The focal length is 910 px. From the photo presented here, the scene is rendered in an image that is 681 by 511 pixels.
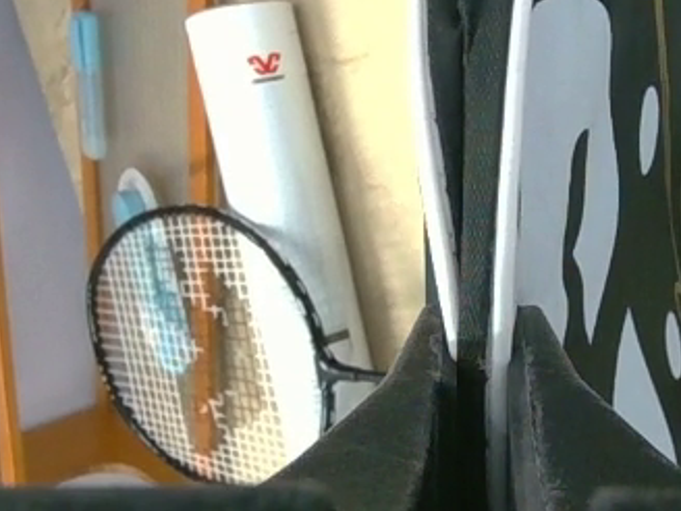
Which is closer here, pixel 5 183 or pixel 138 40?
pixel 138 40

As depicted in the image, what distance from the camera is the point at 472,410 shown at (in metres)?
0.098

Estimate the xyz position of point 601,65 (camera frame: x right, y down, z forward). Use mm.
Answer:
(49, -36, 164)

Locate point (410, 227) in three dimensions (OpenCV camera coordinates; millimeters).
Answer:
(43, -17, 547)

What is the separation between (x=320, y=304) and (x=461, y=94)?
431 mm

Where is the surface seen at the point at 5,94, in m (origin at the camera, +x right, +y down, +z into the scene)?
(-0.303, -0.149, 0.887)

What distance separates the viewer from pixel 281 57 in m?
0.551

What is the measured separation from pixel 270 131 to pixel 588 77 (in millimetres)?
403

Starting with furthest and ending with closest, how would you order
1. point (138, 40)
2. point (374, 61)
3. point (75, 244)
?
point (75, 244)
point (138, 40)
point (374, 61)

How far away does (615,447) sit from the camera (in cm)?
8.5

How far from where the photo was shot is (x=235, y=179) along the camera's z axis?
0.563 m

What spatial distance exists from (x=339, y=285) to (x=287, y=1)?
18.5cm

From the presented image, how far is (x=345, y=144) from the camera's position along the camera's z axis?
57.3 centimetres

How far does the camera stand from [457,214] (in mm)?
124

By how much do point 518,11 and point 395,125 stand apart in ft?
1.366

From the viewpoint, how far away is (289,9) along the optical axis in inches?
22.11

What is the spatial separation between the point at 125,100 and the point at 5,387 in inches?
9.21

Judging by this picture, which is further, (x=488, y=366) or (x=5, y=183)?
(x=5, y=183)

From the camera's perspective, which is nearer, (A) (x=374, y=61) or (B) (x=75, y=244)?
(A) (x=374, y=61)

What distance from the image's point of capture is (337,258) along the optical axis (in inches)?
22.37

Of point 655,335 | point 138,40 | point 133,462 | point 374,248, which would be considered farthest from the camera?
point 133,462

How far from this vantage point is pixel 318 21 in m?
0.566

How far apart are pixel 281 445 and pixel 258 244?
0.441 ft
